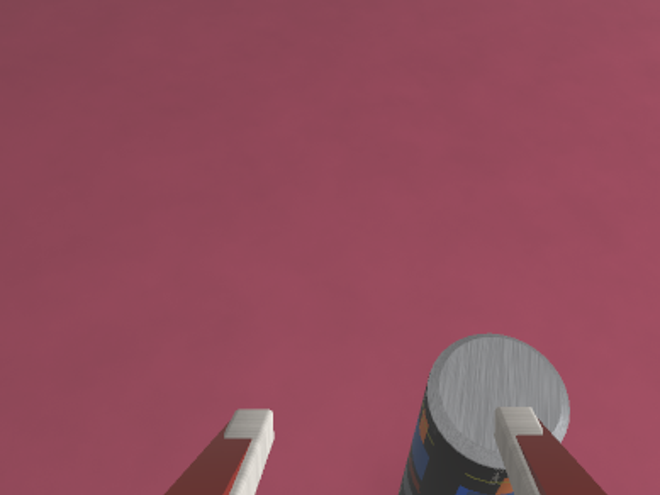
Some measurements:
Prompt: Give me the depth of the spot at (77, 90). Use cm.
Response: It's roughly 54.5 centimetres from the lens.

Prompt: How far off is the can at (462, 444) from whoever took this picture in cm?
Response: Close to 21.8 centimetres.

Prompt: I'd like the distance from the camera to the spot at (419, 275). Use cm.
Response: Close to 42.6 centimetres.

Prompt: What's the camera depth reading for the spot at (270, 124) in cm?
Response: Roughly 52.2 centimetres from the viewpoint.

